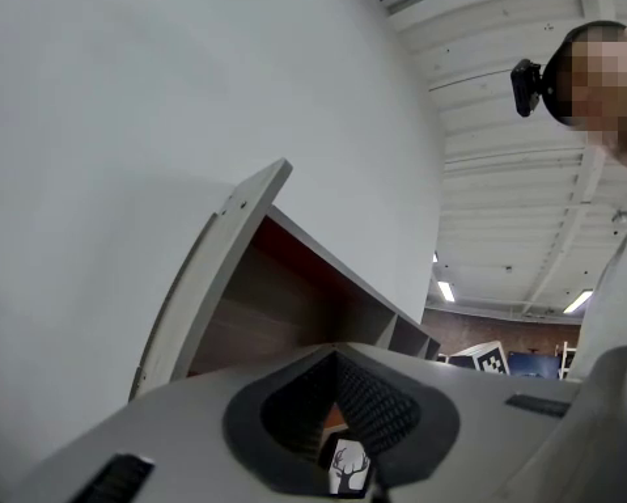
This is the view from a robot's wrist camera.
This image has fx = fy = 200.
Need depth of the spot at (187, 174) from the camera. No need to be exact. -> Close to 24 centimeters.
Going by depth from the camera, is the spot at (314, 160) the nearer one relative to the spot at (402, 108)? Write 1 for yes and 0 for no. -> 1
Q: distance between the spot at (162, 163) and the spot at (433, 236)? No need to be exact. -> That's roughly 114 centimeters.
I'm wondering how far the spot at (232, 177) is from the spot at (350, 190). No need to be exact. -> Roughly 29 centimeters in a straight line.
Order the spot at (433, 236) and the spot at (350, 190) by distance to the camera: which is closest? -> That's the spot at (350, 190).
